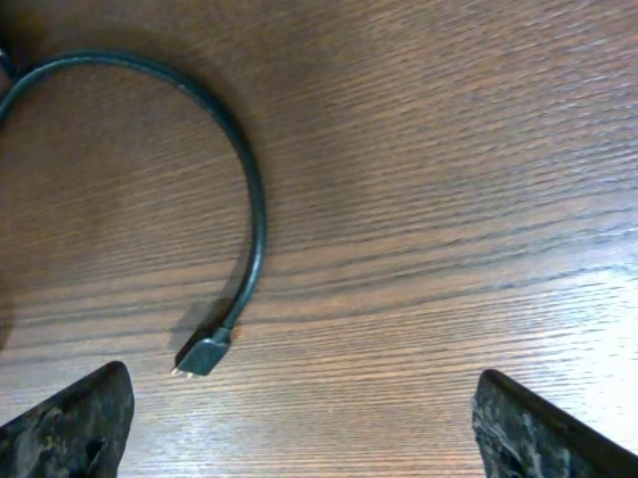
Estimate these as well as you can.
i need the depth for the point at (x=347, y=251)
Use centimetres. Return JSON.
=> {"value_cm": 15.9}
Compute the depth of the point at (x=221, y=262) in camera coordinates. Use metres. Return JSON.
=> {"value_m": 0.172}
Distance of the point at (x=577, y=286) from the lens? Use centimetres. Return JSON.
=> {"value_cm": 14.4}
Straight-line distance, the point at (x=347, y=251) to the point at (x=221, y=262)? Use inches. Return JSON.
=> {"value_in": 2.0}
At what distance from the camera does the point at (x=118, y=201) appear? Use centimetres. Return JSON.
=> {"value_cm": 17.5}
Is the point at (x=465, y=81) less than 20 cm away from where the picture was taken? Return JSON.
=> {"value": true}
